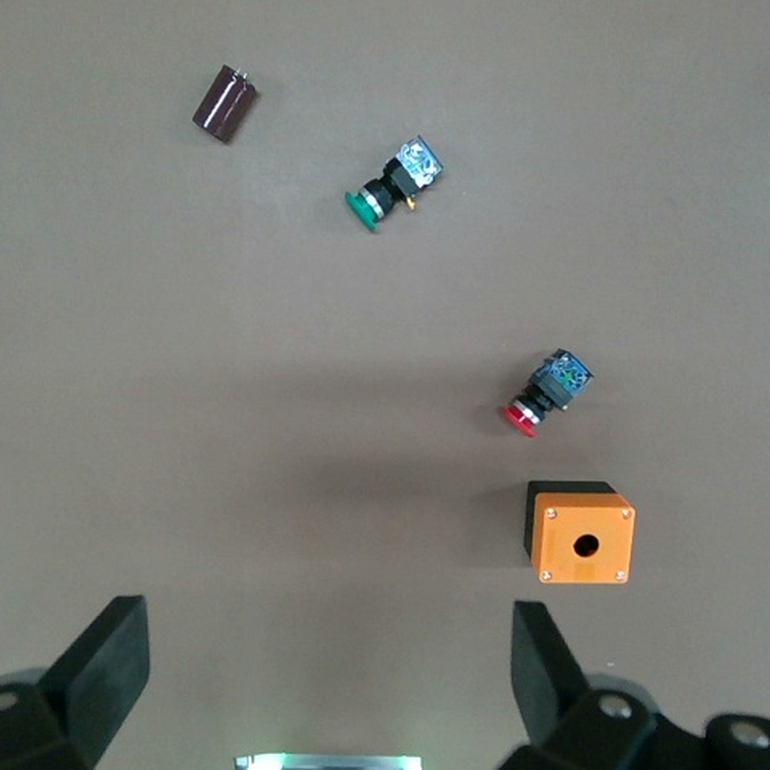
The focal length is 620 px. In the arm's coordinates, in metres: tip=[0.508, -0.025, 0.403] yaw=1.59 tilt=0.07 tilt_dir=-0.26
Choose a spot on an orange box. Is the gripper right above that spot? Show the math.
Orange box: at (581, 522)
Where the gripper would land: (368, 370)
Error right in the image ≈ 0.179 m
Error up in the image ≈ -0.122 m
Image right, in the arm's axes = (cos(yaw), sin(yaw)) = (cos(1.59), sin(1.59)) = (-0.019, 1.000)
Image up, in the arm's axes = (-sin(yaw), cos(yaw)) = (-1.000, -0.019)
Move = error right × image right + error up × image up = 0.179 × (-0.019, 1.000) + (-0.122) × (-1.000, -0.019) = (0.119, 0.181) m
New position = tip + move = (0.508, -0.025) + (0.119, 0.181) = (0.627, 0.156) m
Distance to move = √(0.119² + 0.181²) = 0.217 m
Lined up (within 0.02 m)? 0.217 ≥ 0.02, so no
